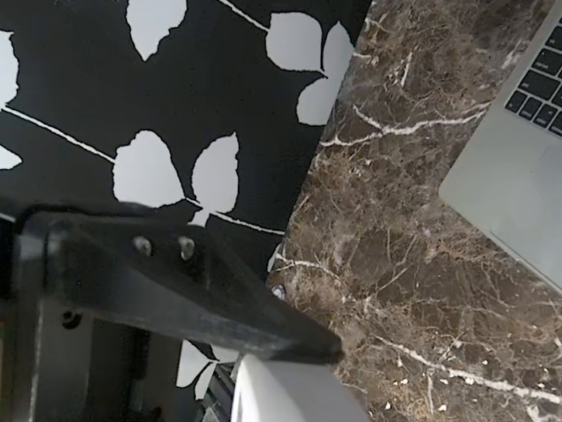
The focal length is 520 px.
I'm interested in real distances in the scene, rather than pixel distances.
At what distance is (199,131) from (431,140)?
0.315 metres

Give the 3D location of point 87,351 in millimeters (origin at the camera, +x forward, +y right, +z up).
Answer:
(157, -59, -41)

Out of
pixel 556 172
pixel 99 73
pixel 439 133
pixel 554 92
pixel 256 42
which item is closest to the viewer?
pixel 556 172

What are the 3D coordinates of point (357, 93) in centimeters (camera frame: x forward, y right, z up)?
(71.6, 10.2, 13.6)

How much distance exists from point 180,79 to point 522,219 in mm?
459

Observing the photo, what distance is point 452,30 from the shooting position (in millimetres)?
600

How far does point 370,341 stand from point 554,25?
322 mm

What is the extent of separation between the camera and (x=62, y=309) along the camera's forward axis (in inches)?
5.64

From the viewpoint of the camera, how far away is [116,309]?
138mm

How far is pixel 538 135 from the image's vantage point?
454mm

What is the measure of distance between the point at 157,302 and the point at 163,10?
61.3 cm

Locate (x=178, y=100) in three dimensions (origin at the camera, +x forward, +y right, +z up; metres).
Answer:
(0.717, -0.129, 0.124)

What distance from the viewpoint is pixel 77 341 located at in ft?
0.502

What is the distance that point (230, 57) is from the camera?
2.412 ft

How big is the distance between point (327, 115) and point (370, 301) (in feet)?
1.082

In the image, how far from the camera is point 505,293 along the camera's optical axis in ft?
1.417

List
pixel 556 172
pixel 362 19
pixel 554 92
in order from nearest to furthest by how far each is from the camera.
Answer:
pixel 556 172 → pixel 554 92 → pixel 362 19

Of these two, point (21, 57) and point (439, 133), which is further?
point (21, 57)

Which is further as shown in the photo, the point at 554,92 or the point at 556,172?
the point at 554,92

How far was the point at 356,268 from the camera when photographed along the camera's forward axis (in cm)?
60.6

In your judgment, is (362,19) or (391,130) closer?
(391,130)

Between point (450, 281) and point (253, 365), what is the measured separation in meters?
0.391

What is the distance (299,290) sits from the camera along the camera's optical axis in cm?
69.2
